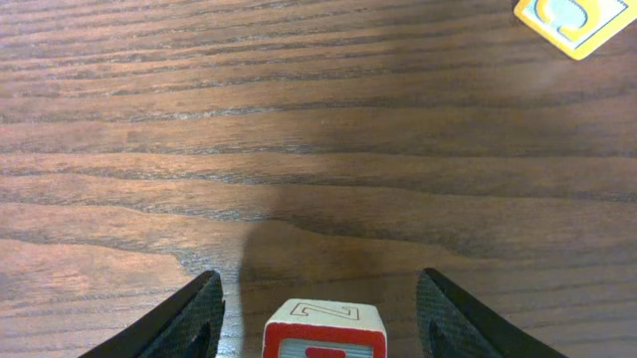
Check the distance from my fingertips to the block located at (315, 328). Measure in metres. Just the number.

0.018

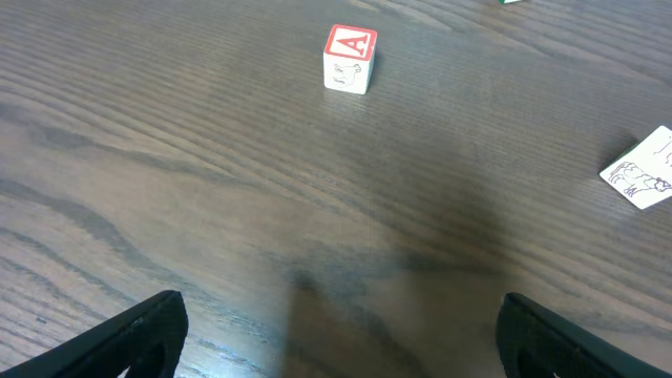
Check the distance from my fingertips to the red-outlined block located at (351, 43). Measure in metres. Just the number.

0.179

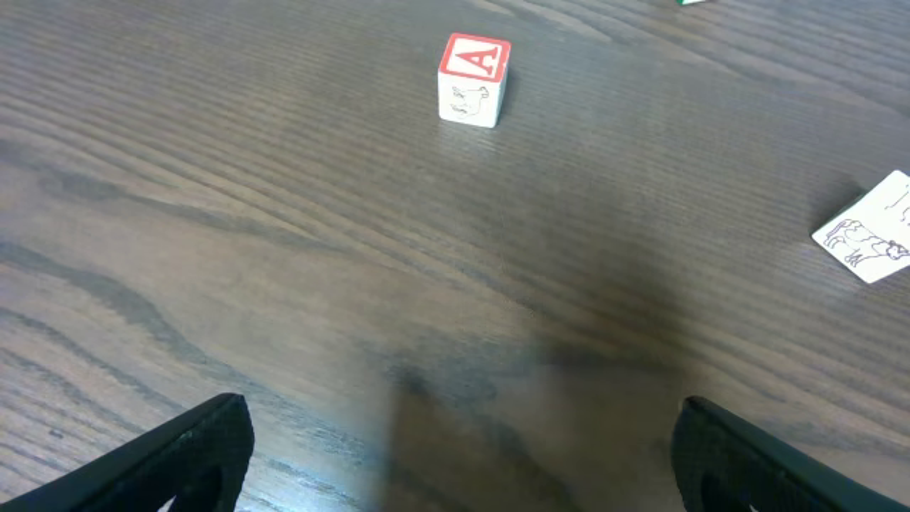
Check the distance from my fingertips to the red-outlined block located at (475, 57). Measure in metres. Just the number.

0.180

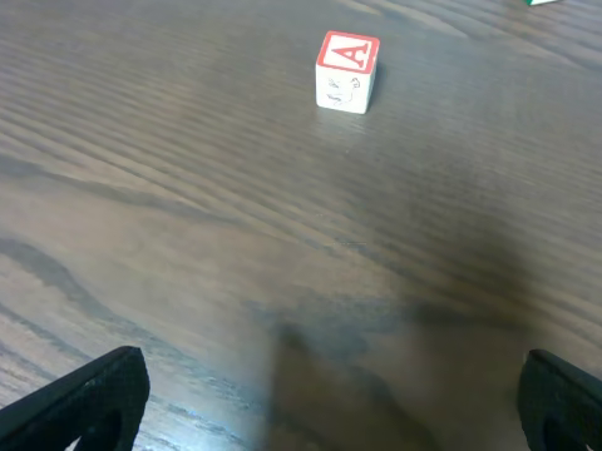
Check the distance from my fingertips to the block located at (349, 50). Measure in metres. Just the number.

0.182

